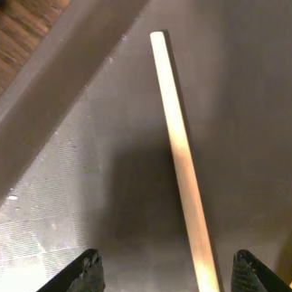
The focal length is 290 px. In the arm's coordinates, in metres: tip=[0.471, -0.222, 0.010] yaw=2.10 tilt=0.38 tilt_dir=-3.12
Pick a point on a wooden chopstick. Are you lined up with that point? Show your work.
Wooden chopstick: pixel (183, 172)
Where the gripper would land: (153, 250)
Error right in the image: about 0.010 m
Error up in the image: about 0.029 m
Image right, in the arm's axes = (cos(yaw), sin(yaw)) = (cos(2.10), sin(2.10)) = (-0.505, 0.863)
Image up, in the arm's axes = (-sin(yaw), cos(yaw)) = (-0.863, -0.505)
Move = error right * image right + error up * image up = 0.010 * (-0.505, 0.863) + 0.029 * (-0.863, -0.505) = (-0.030, -0.006) m
Goal = tip + move = (0.471, -0.222) + (-0.030, -0.006) = (0.441, -0.228) m
Distance to move = sqrt((-0.030)^2 + (-0.006)^2) = 0.031 m
Lined up (within 0.02 m)? 0.031 >= 0.02, so no
